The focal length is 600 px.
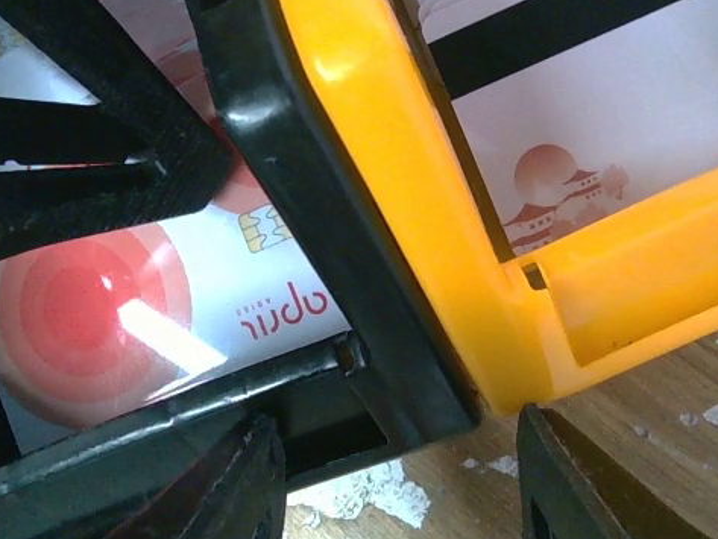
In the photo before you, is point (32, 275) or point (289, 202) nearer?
point (289, 202)

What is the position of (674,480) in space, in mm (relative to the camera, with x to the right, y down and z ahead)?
(62, 41, 113)

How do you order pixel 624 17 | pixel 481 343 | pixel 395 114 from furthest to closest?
pixel 624 17
pixel 481 343
pixel 395 114

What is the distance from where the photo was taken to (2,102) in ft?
0.366

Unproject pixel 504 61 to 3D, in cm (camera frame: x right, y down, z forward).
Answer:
(3.0, -4.3, 11.8)

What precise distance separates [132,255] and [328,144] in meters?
0.089

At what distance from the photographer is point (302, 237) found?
0.242 feet

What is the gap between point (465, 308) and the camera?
8.0 centimetres

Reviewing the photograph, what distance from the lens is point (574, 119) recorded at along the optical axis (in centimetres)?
11.5

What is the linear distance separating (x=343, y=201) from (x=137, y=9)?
0.110 metres

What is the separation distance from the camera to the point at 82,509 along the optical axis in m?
0.106

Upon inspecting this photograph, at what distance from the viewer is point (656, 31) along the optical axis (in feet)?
0.366

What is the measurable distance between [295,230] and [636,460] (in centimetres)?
8.7

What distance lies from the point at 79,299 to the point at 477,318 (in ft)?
0.331

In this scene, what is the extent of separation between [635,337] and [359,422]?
4.5 cm

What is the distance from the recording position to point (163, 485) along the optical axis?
0.338 feet

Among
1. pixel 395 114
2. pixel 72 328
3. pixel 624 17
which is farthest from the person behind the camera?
pixel 72 328

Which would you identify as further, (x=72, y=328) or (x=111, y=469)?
(x=72, y=328)

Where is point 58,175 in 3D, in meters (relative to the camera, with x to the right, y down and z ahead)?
(-0.050, -0.016, 0.102)

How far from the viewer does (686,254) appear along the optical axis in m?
0.082

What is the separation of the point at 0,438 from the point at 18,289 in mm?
34

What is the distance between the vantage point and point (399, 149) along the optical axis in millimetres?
65

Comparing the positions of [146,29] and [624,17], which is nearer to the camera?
[624,17]
